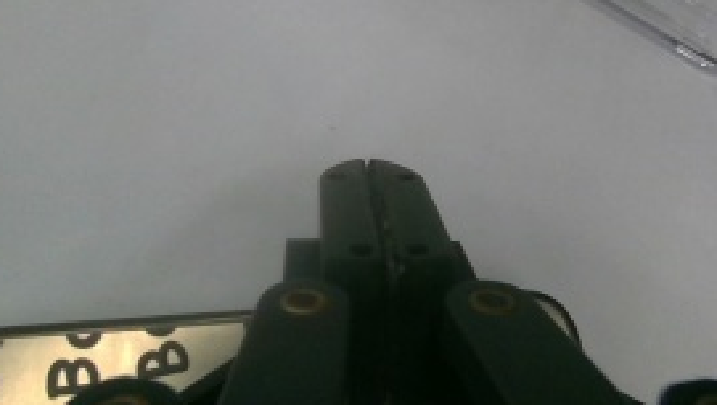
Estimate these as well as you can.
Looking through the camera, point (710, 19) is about 15.7 centimeters away.
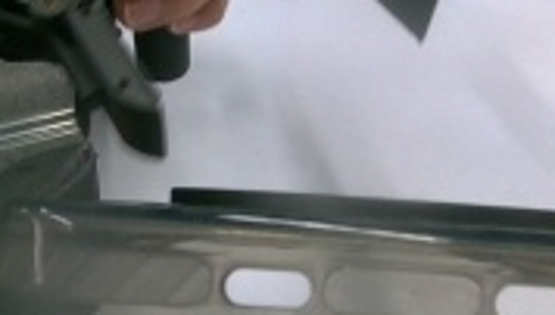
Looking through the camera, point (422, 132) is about 32.3 centimeters away.
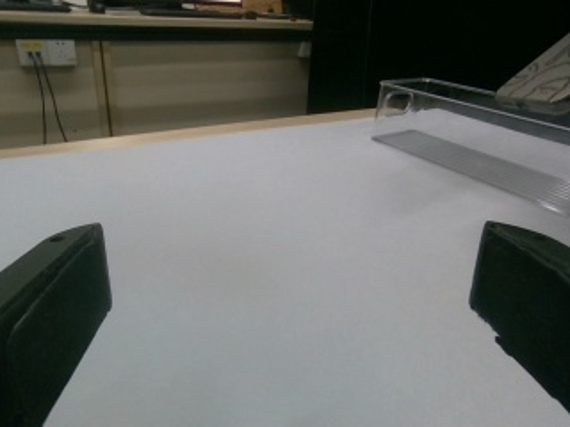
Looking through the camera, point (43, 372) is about 6.2 centimeters away.
